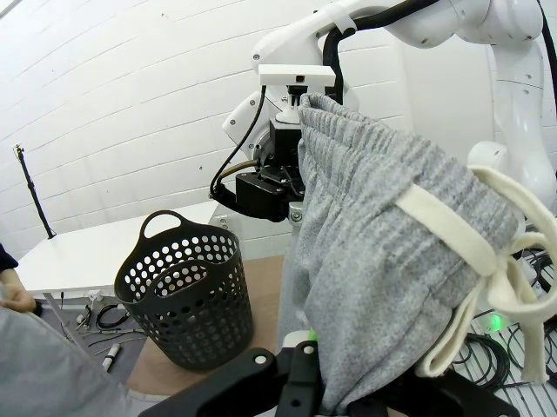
distance from the drawstring at (487, 261) to pixel (11, 215)? Roughly is fine. Spell it out.
two hundred eighty-one centimetres

Report the point-to-point distance between pixel (436, 82) and pixel (221, 95). Roughly is fine. Spell it out.
one hundred fourteen centimetres

Range to pixel (57, 78)? Roughly is fine. Spell it out.
one hundred forty-seven centimetres

Let me know the depth of the drawstring at (487, 261). Roughly is fine. Spell it out.
seven centimetres

what's the gap in depth from pixel (392, 49) to pixel (11, 215)
Roughly is fine. Spell it out.
forty-five centimetres

I'm checking: pixel (436, 82) further than 300 centimetres from the camera?
no

Find which of pixel (221, 95) and pixel (489, 385) lies farther from the camera.
pixel (221, 95)

How far off is pixel (112, 366) from whoever took this picture? Roughly is fine. Spell it out.
one hundred sixty-three centimetres

